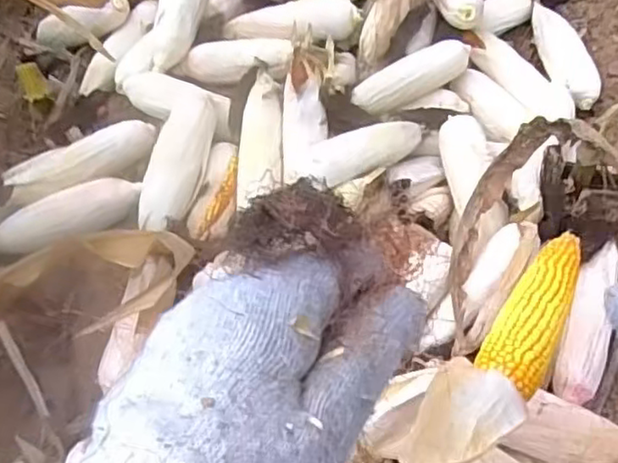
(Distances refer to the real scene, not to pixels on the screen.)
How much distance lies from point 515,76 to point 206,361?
32.91 inches

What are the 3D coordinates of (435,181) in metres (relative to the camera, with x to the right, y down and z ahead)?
(0.164, -0.064, 0.855)

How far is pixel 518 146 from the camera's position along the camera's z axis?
29.68 inches

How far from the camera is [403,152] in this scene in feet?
2.806

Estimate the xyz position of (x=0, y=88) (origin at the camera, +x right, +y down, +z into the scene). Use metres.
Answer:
(-0.467, -0.217, 1.064)

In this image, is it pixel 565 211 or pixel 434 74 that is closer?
pixel 565 211

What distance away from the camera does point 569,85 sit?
0.883m

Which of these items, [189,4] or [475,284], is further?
[189,4]

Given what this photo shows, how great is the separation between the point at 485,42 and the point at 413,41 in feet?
0.350

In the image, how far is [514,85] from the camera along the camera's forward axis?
0.925 m

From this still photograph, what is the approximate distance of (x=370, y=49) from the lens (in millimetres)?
952

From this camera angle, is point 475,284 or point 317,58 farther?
point 317,58

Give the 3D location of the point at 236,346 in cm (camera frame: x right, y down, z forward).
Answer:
(-2.2, 3.6, 20.7)

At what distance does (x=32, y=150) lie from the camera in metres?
0.992

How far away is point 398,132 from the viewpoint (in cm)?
85.9

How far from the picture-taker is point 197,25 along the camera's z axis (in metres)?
1.009

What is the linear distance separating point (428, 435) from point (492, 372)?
0.099 m

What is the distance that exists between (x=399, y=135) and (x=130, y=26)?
0.460 metres

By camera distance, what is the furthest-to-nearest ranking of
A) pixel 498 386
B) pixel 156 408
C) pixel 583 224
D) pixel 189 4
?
pixel 189 4 → pixel 583 224 → pixel 498 386 → pixel 156 408

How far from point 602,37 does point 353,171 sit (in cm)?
46.0

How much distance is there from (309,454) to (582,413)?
539 millimetres

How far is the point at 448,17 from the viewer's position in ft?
3.127

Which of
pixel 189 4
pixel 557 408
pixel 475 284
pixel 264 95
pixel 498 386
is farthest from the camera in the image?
pixel 189 4
